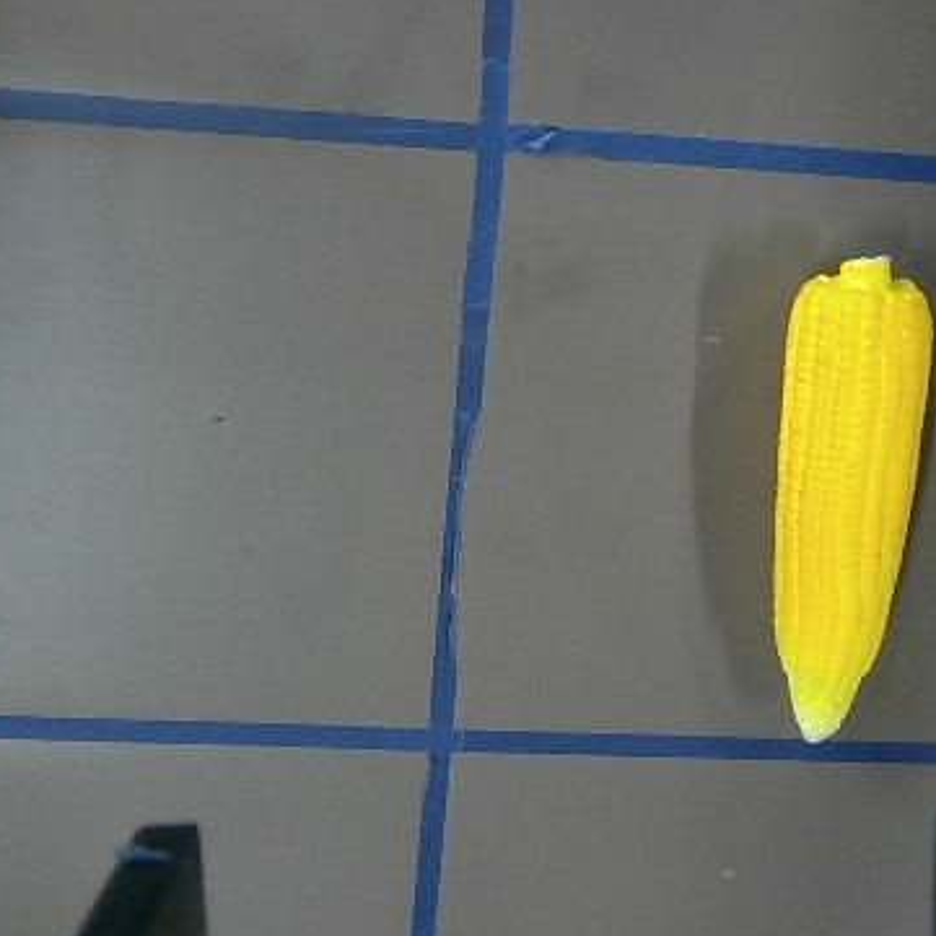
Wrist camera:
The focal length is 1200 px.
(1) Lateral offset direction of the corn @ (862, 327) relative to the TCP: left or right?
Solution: right
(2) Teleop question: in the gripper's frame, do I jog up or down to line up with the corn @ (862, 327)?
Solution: up
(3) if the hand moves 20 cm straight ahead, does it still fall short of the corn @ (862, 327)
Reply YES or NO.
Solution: YES
